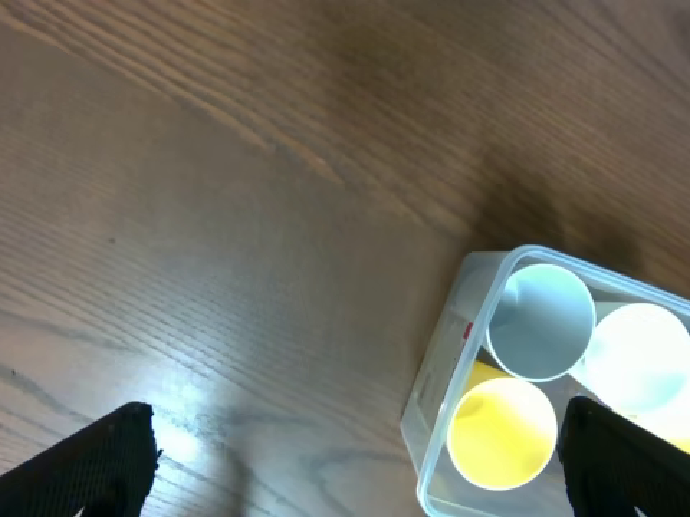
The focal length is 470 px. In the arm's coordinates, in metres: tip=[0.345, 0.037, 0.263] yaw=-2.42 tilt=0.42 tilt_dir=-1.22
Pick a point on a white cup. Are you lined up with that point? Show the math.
White cup: at (634, 366)
Spot straight below the gripper: (293, 277)
Error right in the picture ≈ 0.229 m
Error up in the picture ≈ -0.054 m
Picture right, in the arm's axes = (cos(yaw), sin(yaw)) = (cos(-2.42), sin(-2.42)) = (-0.751, -0.661)
Picture up, in the arm's axes = (-sin(yaw), cos(yaw)) = (0.661, -0.751)
Move = error right · picture right + error up · picture up = 0.229 · (-0.751, -0.661) + (-0.054) · (0.661, -0.751) = (-0.208, -0.111) m
Target = tip + move = (0.345, 0.037) + (-0.208, -0.111) = (0.137, -0.074) m
Distance to move = √((-0.208)² + (-0.111)²) = 0.236 m
Lined up (within 0.02 m)? 0.236 ≥ 0.02, so no
